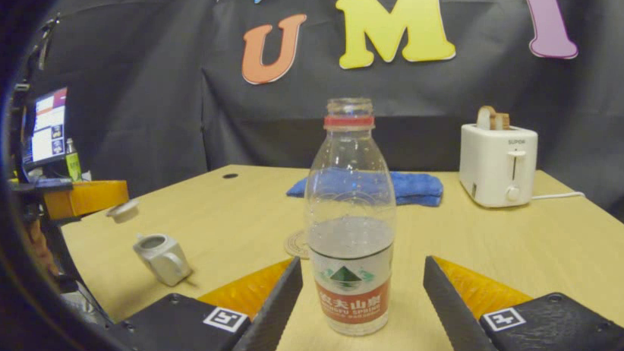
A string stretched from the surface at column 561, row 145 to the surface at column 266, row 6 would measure 123.6cm.
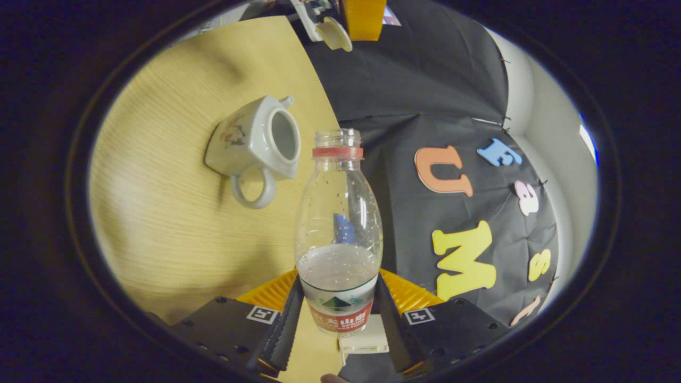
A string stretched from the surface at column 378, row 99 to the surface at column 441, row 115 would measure 33.6cm.
